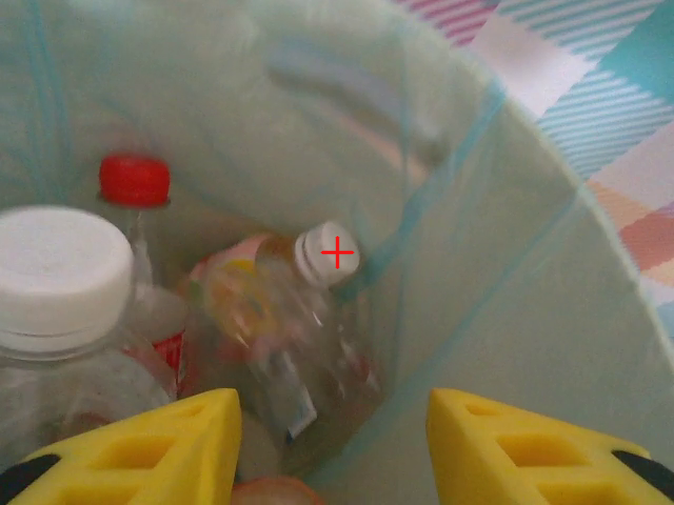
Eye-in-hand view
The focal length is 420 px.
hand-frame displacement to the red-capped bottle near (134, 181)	left 3.5 in / up 0.8 in / forward 4.5 in
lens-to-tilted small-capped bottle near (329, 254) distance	8.4 in
